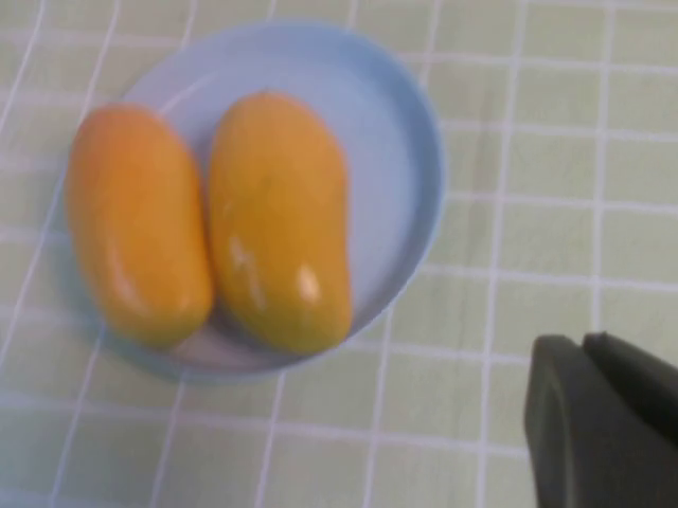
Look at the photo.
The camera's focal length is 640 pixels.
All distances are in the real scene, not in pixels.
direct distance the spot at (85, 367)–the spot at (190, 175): 11.3 centimeters.
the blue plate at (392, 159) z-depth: 35.4 centimeters.
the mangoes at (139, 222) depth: 29.3 centimeters.
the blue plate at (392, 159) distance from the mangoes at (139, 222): 14.1 centimeters.
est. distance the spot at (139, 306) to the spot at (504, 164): 20.4 centimeters.
